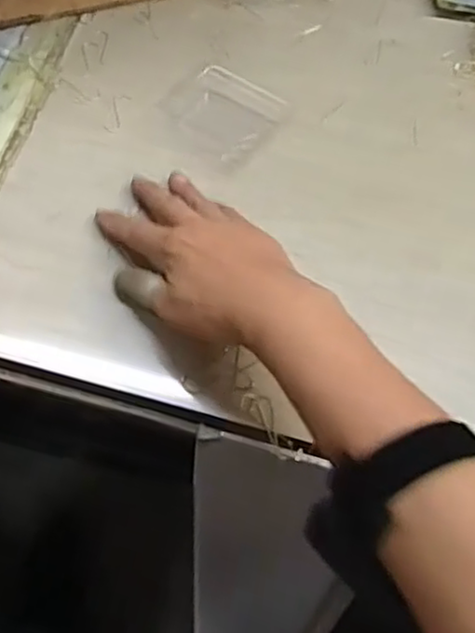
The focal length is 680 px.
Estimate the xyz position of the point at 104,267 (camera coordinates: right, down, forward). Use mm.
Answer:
(-91, -35, 456)

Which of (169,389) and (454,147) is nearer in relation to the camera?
(169,389)

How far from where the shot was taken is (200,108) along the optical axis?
52.5 centimetres

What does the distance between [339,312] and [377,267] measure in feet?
0.465

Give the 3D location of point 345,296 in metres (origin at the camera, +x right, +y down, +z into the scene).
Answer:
(0.070, -0.017, 0.485)

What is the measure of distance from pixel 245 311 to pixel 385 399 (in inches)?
3.23

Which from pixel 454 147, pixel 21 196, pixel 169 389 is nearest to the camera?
pixel 169 389

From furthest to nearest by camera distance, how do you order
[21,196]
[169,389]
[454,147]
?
[454,147] > [21,196] > [169,389]

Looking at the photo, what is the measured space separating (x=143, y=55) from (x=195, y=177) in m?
0.135

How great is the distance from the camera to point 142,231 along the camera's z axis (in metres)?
0.428

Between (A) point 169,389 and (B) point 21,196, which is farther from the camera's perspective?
(B) point 21,196

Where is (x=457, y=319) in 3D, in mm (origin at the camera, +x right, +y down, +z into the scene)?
(139, -3, 476)

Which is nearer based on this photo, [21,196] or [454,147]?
[21,196]

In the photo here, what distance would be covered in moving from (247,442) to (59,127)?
274 millimetres

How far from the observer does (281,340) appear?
35.5 centimetres

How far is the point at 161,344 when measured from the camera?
0.437m

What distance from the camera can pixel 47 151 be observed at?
493mm

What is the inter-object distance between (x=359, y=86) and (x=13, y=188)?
297mm

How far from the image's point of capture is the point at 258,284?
37.4cm

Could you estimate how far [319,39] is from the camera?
1.926 ft

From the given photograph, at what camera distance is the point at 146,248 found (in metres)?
0.425

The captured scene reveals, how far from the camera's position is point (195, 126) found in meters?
0.519

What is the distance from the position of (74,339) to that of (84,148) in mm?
156
